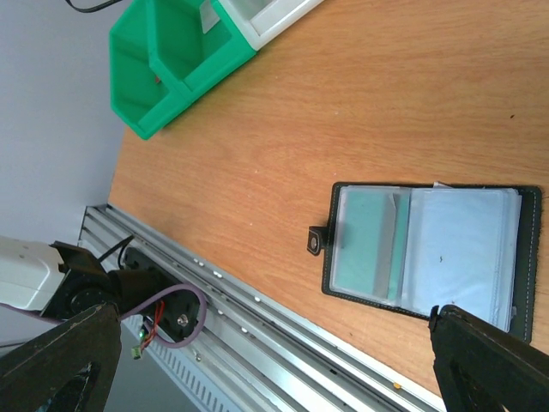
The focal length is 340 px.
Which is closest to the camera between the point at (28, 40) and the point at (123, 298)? point at (123, 298)
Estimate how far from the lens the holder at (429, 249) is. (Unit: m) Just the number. 0.250
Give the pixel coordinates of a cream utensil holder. Not visible.
